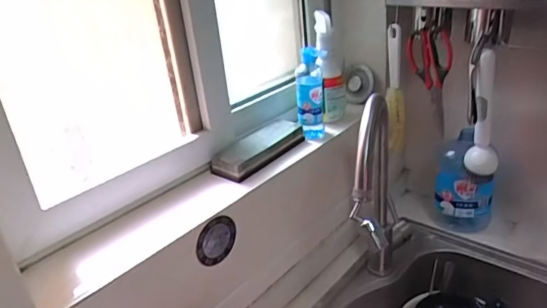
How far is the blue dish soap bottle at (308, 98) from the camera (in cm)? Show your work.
Endpoints: (311, 46), (308, 140)
True size ≈ 17.5 cm
Size in the image = √((311 - 308)² + (140 - 46)²) = 94 px
Focal length ≈ 470 px
Distance from the camera = focal length · true size / size in the image = 470 · 17.5 / 94 = 87.5 cm
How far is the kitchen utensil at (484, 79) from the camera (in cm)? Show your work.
Endpoints: (484, 48), (484, 176)
True size ≈ 23.6 cm
Size in the image = 176 - 48 = 128 px
Distance from the camera = focal length · true size / size in the image = 470 · 23.6 / 128 = 86.7 cm
